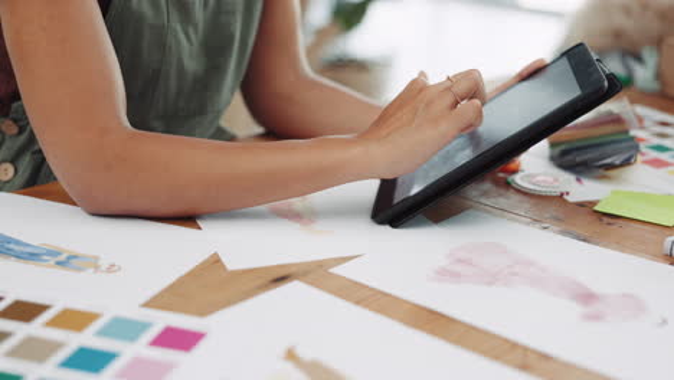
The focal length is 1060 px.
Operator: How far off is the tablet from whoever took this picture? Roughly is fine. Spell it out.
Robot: ninety centimetres
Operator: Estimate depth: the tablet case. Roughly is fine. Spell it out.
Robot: eighty-seven centimetres
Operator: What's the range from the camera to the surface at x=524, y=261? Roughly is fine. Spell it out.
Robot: eighty-four centimetres
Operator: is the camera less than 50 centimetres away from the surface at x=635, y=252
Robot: no
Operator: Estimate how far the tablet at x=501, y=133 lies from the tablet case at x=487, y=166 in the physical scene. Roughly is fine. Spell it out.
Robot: four centimetres
